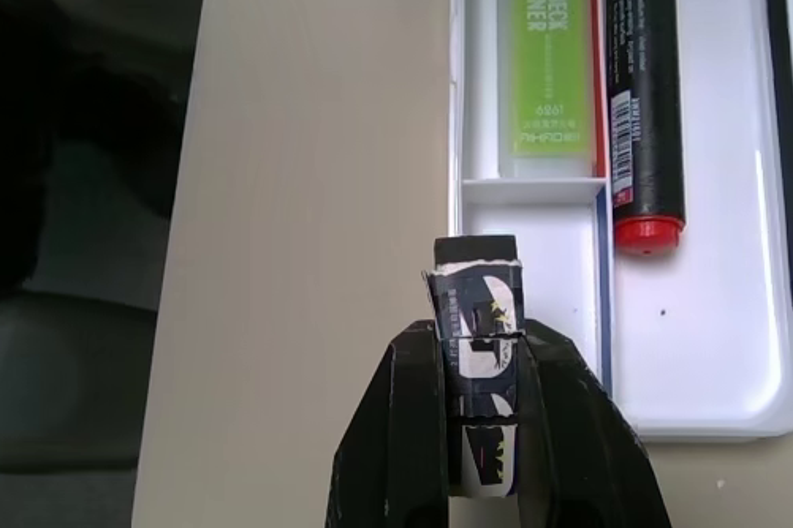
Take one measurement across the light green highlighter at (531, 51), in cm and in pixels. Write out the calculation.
Real size ≈ 2.2 cm
Edges: (500, 52), (589, 51)
Size in the image = √((589 - 500)² + (52 - 51)²) = 89 px
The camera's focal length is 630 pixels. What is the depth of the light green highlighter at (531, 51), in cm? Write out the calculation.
Depth = focal length · real size / size in the image = 630 · 2.2 / 89 = 15.6 cm
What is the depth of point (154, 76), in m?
0.381
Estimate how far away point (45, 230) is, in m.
0.342
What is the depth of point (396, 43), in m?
0.178
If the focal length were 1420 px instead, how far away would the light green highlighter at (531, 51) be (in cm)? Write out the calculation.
Depth = focal length · real size / size in the image = 1420 · 2.2 / 89 = 35.1 cm
